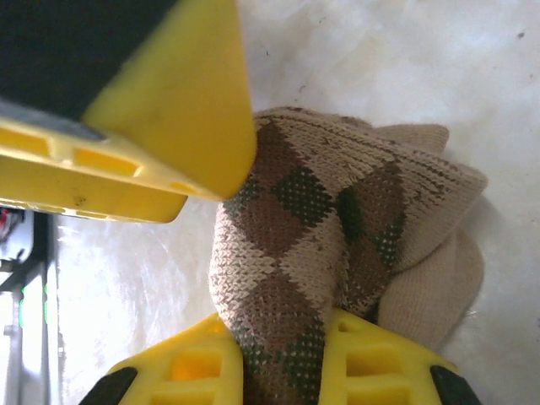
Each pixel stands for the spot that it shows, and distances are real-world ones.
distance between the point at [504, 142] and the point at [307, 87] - 80 millimetres
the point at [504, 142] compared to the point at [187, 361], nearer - the point at [187, 361]
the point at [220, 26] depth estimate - 50 millimetres
